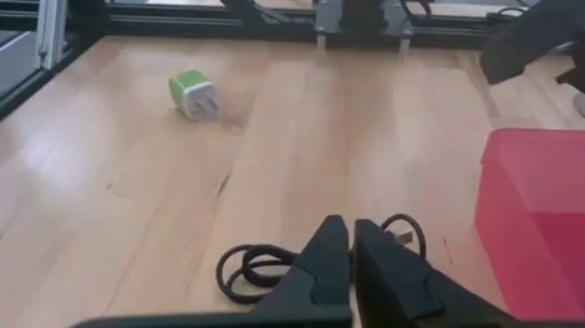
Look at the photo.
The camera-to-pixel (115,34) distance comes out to 0.573 meters.
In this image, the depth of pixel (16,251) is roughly 0.277 meters.
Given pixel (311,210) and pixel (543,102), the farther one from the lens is pixel (543,102).
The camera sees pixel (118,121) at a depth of 0.401 meters.
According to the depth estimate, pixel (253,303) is 0.237 meters from the camera.
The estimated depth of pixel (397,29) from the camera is 0.516 meters.
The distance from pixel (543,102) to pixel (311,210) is 0.298 meters.
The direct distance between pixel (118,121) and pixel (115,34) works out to 0.230 meters.
